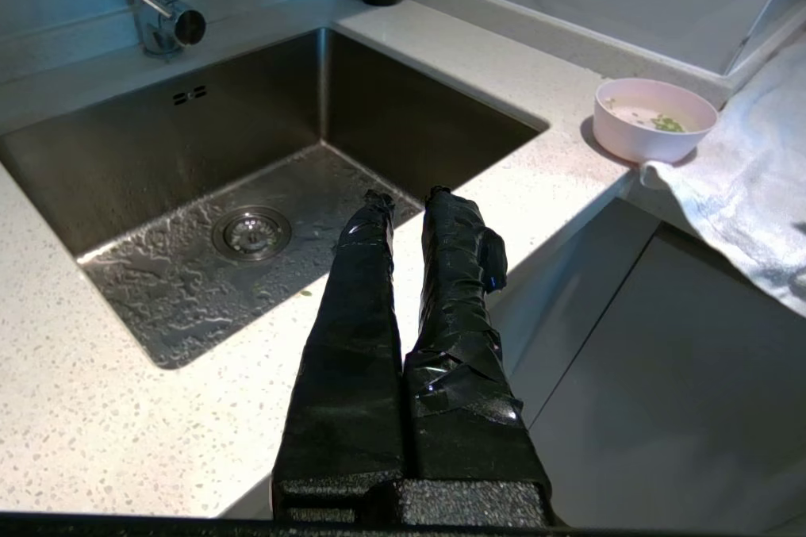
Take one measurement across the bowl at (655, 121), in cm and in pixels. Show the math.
Real span ≈ 11.7 cm
Edges: (594, 116), (713, 127)
Apparent span = √((713 - 594)² + (127 - 116)²) = 120 px
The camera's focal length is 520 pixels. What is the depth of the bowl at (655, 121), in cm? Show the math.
Distance = focal length × real span / apparent span = 520 × 11.7 / 120 = 50.7 cm
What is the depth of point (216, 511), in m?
0.287
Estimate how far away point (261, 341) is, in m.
0.368
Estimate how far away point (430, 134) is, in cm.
73.3
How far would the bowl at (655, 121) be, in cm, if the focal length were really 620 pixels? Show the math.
Distance = focal length × real span / apparent span = 620 × 11.7 / 120 = 60.5 cm
